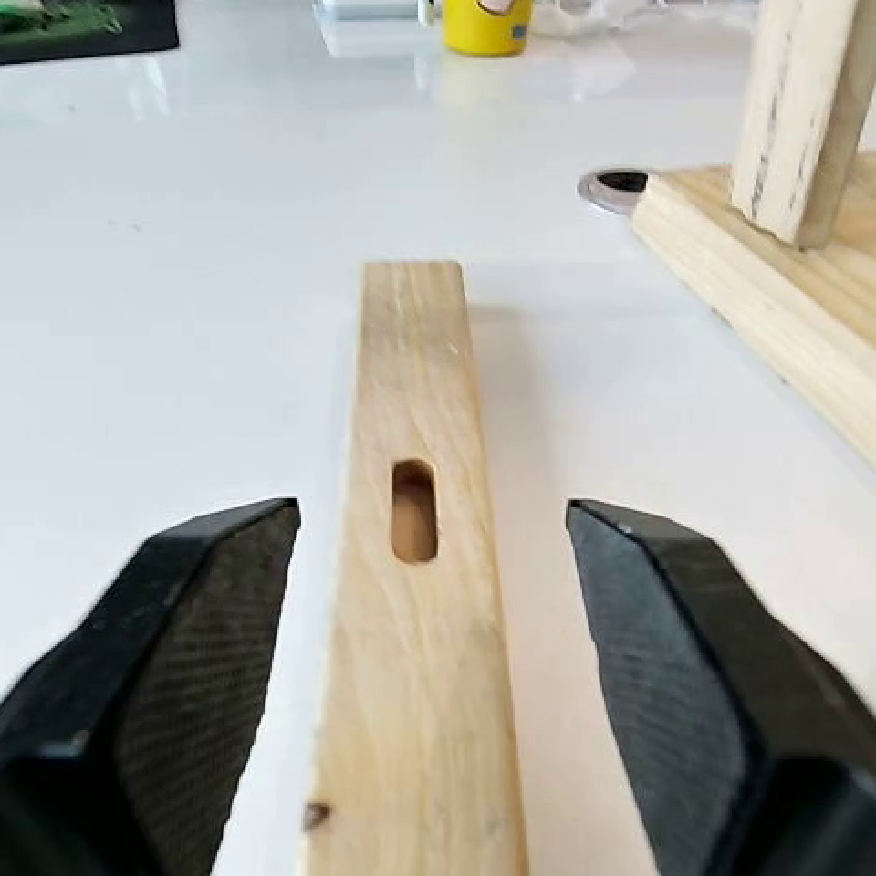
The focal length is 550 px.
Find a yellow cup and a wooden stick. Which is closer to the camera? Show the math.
Yellow cup: at (469, 28), depth ≈ 41.5 cm
Wooden stick: at (818, 53), depth ≈ 16.0 cm
Comparison: 16.0 < 41.5
Answer: wooden stick
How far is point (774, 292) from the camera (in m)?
0.184
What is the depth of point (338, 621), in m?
0.111
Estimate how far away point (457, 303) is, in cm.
17.9
